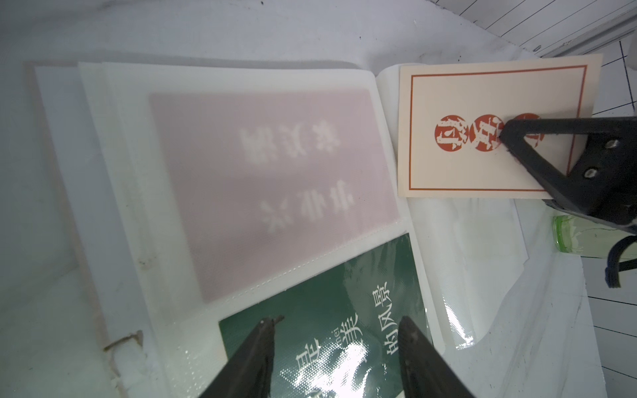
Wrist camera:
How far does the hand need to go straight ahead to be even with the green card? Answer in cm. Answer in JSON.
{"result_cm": 4.0}

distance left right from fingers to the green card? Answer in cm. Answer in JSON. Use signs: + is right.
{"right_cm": 1.0}

